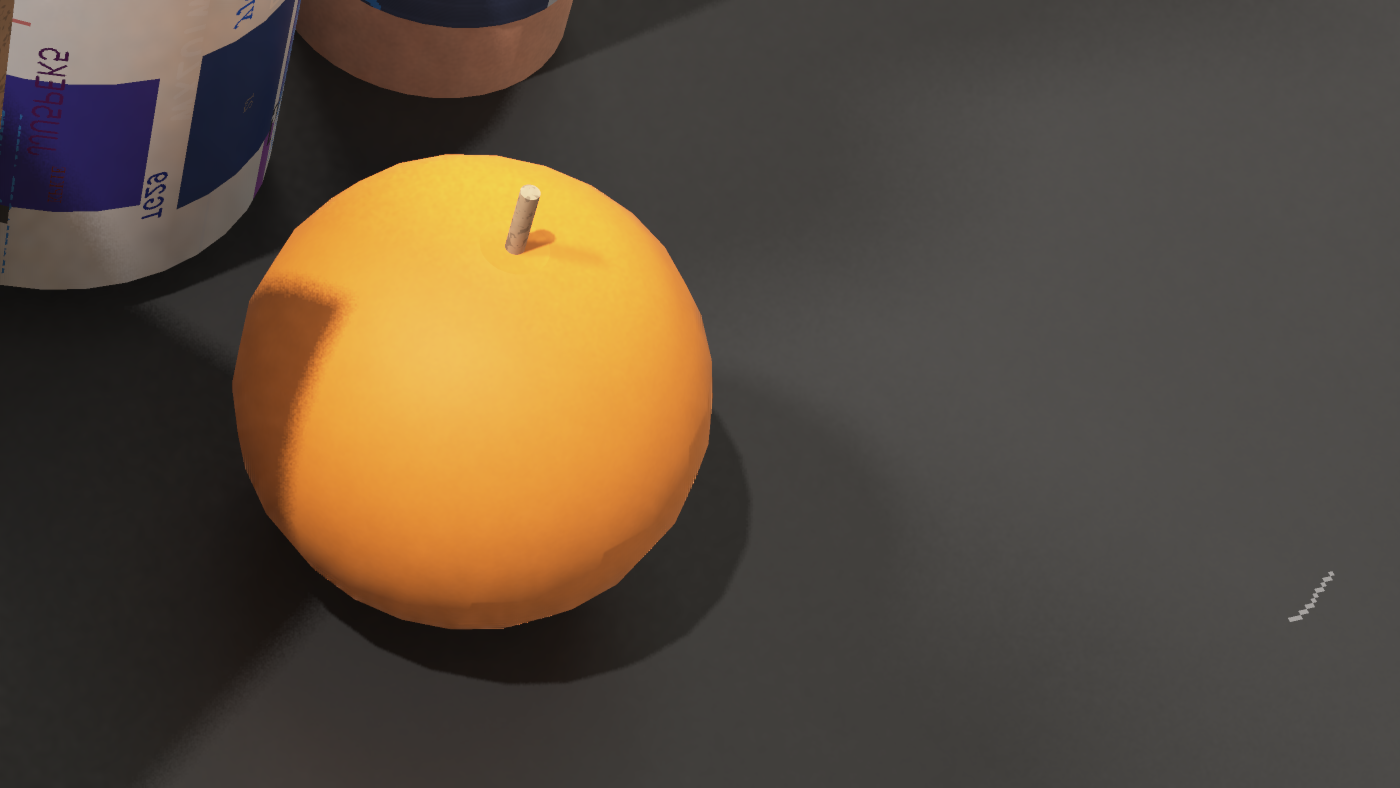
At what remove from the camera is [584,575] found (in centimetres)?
44.1

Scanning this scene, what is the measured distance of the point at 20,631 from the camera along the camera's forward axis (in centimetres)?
45.0

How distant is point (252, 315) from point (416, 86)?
0.287 feet

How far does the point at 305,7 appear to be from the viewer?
1.718 feet

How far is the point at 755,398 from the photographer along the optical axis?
0.50 meters

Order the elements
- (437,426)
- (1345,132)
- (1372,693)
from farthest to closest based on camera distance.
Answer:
(1345,132) → (1372,693) → (437,426)

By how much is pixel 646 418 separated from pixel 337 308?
0.04 metres

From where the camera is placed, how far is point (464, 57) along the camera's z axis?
1.708ft

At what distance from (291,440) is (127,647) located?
0.131 feet

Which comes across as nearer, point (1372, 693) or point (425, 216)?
point (425, 216)

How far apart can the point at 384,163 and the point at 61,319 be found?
57mm

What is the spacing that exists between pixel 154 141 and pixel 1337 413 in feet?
0.60

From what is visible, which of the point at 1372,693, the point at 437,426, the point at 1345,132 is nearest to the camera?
the point at 437,426

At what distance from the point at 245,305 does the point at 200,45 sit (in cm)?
5.2

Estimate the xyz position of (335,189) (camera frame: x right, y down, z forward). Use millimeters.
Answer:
(-53, -30, 510)

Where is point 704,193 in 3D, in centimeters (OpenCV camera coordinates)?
(0.1, -3.0, 52.6)

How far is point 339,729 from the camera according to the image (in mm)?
452

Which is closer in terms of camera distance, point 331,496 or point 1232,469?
point 331,496

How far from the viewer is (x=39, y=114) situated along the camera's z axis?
45.2 cm

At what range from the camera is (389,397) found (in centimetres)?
42.6

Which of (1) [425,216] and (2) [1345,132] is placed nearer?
(1) [425,216]

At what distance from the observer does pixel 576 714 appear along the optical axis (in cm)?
46.2

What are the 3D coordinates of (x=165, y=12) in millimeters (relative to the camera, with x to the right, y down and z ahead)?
(-67, -48, 443)
